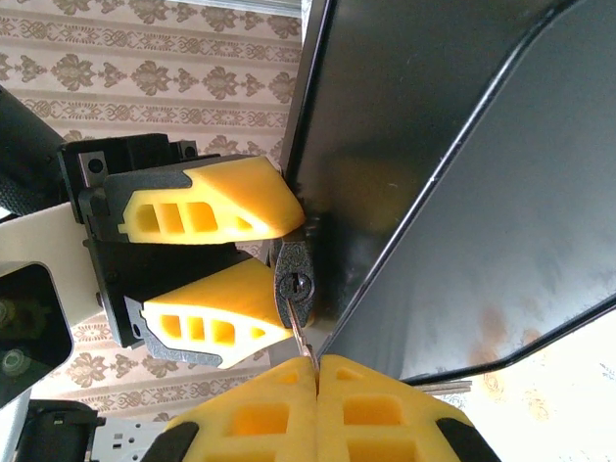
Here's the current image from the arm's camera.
Looking through the camera, the spot at (38,312) is about 13.8 cm away.
Looking through the camera, the spot at (241,187) is about 12.6 cm away.
Looking through the camera, the spot at (55,143) is about 20.6 cm away.
Looking through the camera, the spot at (95,340) is about 73.0 cm away.
Looking through the camera, the spot at (593,416) is about 21.9 cm away.
Looking through the camera, the spot at (541,367) is about 25.2 cm away.
